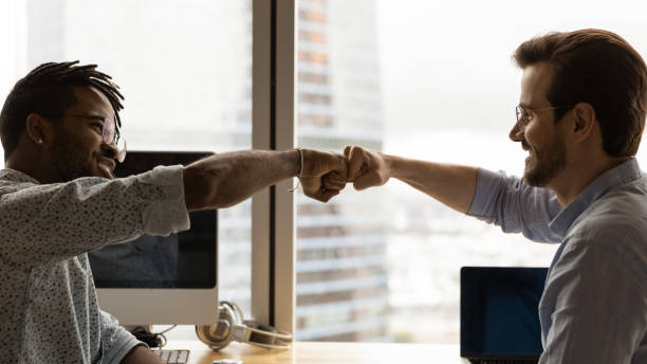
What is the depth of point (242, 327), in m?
2.33
